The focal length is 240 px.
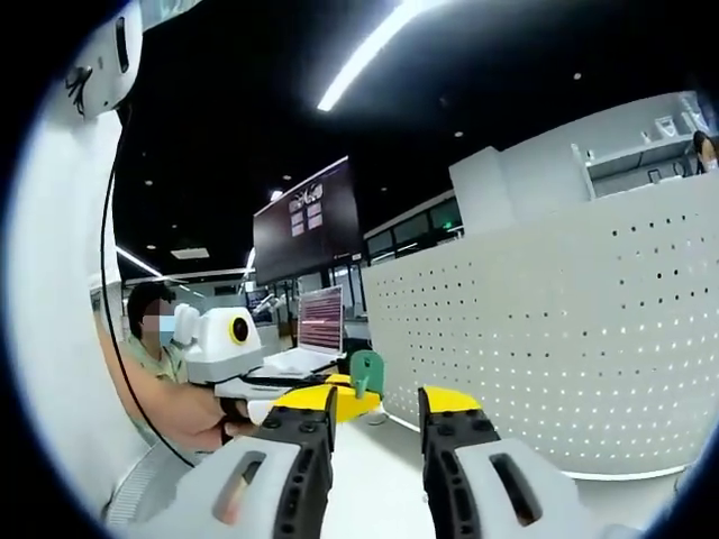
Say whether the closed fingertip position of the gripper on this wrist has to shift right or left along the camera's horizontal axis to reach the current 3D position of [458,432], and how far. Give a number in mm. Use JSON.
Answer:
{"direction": "right", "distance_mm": 19}

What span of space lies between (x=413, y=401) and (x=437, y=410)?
41.2 centimetres

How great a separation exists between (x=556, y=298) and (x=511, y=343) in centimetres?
8.7

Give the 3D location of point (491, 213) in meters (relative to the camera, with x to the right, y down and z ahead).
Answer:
(1.397, -0.740, 2.493)

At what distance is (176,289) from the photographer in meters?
4.379

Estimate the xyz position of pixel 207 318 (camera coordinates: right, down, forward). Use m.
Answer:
(-0.144, 0.036, 0.167)

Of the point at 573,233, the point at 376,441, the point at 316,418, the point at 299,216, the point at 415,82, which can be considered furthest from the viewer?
the point at 415,82

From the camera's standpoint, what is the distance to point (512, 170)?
2.330 meters

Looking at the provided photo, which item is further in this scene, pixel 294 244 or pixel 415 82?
pixel 415 82

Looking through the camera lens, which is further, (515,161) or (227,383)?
(515,161)

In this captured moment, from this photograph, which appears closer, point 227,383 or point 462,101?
point 227,383

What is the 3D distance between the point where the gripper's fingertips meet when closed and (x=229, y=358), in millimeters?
138

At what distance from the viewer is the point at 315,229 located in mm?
784

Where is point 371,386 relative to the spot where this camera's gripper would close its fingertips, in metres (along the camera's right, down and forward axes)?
(-0.013, 0.025, 0.032)

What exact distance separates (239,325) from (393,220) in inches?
184.66

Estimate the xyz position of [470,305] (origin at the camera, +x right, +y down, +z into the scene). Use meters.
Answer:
(0.140, 0.043, 0.322)

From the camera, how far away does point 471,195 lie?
2693 mm

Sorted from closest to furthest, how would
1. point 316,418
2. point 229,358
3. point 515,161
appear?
point 316,418 → point 229,358 → point 515,161

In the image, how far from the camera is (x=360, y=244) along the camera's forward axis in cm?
68.2

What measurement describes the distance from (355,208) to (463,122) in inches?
89.44

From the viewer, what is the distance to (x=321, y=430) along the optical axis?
0.223 ft

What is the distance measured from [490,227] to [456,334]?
102.61 inches

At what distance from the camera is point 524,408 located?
0.798 ft

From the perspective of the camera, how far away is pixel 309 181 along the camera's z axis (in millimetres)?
802

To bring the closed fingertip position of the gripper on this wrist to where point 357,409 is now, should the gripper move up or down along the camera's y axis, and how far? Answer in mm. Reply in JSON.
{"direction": "down", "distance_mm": 39}

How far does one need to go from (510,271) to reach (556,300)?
7.3 cm

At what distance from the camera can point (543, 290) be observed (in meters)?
0.229
